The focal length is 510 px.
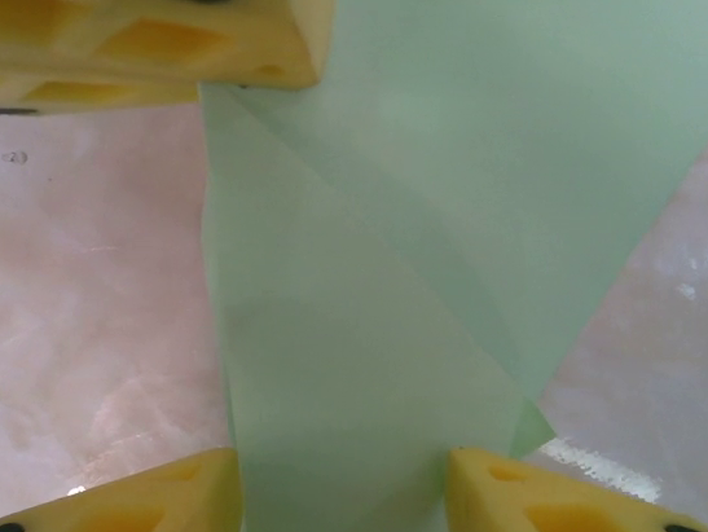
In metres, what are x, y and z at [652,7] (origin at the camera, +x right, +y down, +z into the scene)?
(0.072, -0.063, 0.125)

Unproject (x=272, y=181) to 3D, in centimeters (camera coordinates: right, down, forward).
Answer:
(-1.9, -1.9, 11.7)

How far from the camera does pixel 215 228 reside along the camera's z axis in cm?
11.6

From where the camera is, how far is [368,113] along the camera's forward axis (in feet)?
0.398

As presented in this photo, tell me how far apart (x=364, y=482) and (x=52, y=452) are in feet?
0.227

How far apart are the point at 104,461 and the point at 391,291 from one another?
0.241 feet

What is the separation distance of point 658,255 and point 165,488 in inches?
4.44

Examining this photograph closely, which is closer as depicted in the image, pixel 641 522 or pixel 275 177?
pixel 641 522

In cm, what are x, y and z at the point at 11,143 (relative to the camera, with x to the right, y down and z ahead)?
(-8.2, -3.0, 12.0)

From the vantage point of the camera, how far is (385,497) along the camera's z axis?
4.13 inches

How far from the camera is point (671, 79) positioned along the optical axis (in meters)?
0.123

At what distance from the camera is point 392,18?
125mm

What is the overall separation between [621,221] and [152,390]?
114mm

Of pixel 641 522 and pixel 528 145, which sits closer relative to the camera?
pixel 641 522

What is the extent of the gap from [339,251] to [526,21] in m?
0.072

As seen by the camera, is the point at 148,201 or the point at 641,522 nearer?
the point at 641,522

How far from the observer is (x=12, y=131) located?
120mm

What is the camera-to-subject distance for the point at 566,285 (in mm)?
116

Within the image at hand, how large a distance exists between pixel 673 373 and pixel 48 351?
0.141 m

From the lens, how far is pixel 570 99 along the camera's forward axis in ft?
0.400

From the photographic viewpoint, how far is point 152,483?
7.3cm
